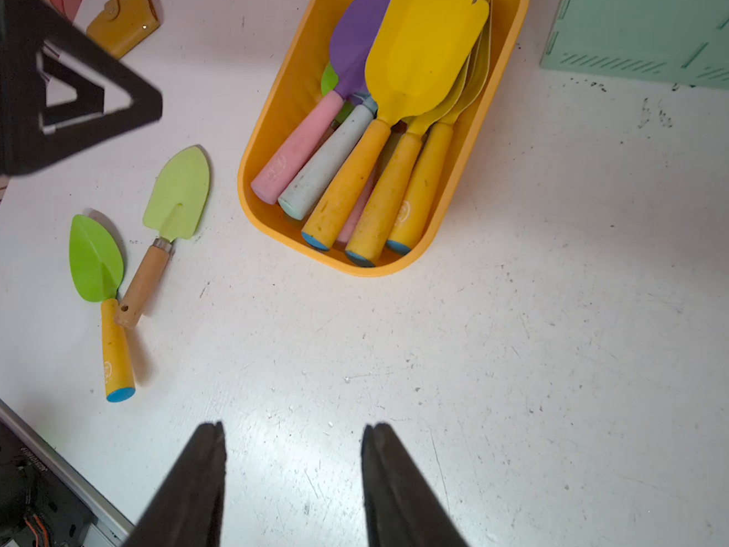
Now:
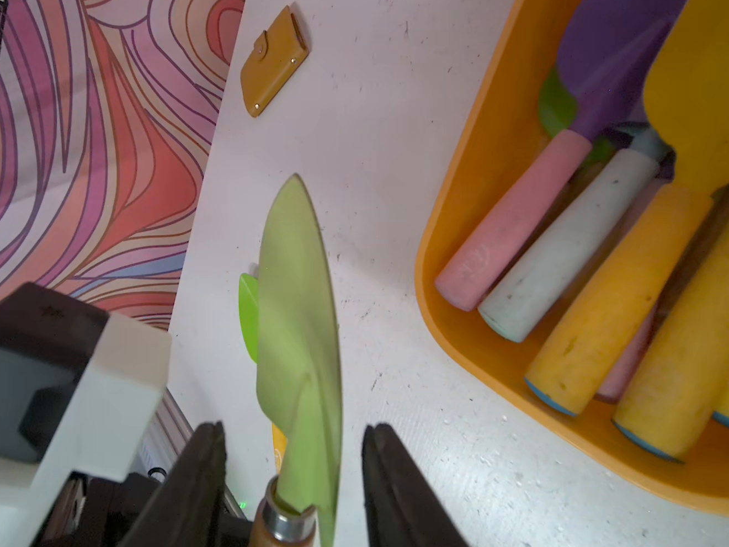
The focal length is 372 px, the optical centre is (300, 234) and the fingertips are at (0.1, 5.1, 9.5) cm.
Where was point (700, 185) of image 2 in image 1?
[387, 121]
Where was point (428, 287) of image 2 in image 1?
[246, 188]
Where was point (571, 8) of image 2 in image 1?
[338, 25]
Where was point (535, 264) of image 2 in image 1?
[310, 167]
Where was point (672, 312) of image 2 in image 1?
[373, 189]
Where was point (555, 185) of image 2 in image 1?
[325, 122]
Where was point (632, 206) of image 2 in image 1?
[360, 134]
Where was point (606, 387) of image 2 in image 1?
[342, 236]
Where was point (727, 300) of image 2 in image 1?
[393, 178]
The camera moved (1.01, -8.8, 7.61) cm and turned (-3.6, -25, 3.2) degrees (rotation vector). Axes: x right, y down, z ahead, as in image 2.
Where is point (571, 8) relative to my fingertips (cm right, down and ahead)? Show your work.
Match in image 1: (338, 25)
Lens distortion: small, but non-square pixels can throw off triangulation
Depth by eye ≈ 21.7 cm
Right of the camera ≈ 15.9 cm
Down from the camera ≈ -12.4 cm
From the fingertips = (right, down, depth) - fingertips = (15.9, -12.4, 21.7) - (0.1, 5.1, 9.5) = (15.8, -17.5, 12.2) cm
Between the fingers? no
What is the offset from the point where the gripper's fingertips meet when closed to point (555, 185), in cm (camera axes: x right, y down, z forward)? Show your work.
Match in image 1: (325, 122)
Lens distortion: small, but non-square pixels can throw off triangulation
Depth by eye ≈ 19.9 cm
Right of the camera = (x - centre x) × depth / focal length = (555 - 300) × 19.9 / 372 = 13.6 cm
Down from the camera = (y - centre y) × depth / focal length = (185 - 234) × 19.9 / 372 = -2.6 cm
From the fingertips = (right, down, depth) - fingertips = (13.6, -2.6, 19.9) - (0.1, 5.1, 9.5) = (13.5, -7.7, 10.4) cm
Between the fingers? no
